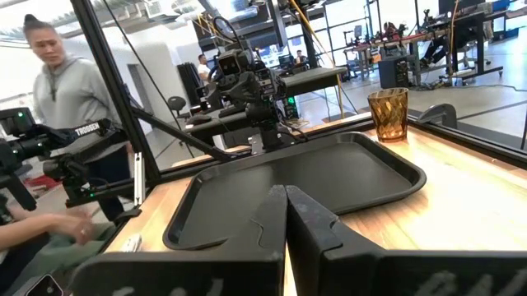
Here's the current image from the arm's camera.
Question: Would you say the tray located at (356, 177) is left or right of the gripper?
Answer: Right

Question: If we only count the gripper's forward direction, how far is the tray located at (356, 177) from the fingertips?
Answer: 36.4 centimeters

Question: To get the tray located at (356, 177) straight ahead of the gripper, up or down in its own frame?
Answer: Down

